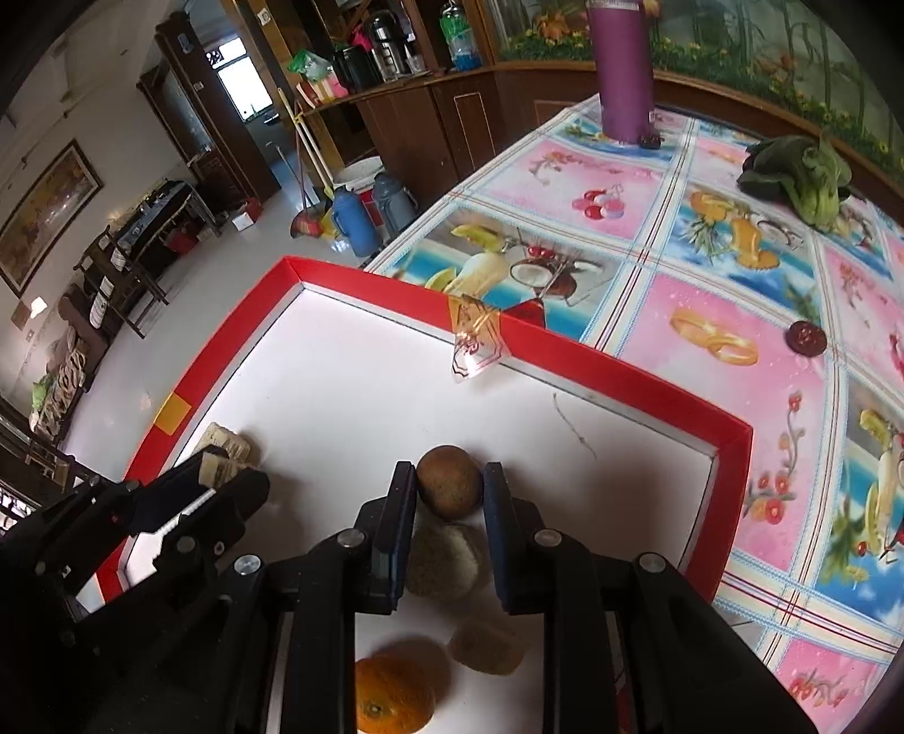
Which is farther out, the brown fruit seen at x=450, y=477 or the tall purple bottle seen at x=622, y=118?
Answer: tall purple bottle
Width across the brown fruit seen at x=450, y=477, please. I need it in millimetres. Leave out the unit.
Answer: 22
